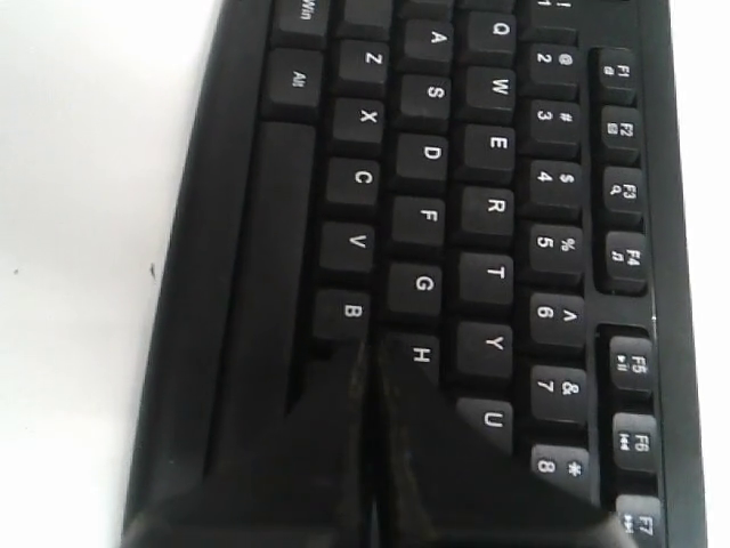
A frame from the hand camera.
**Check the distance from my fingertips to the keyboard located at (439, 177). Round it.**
7 cm in a straight line.

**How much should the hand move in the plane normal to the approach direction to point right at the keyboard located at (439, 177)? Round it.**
It's 2 cm right and 4 cm up.

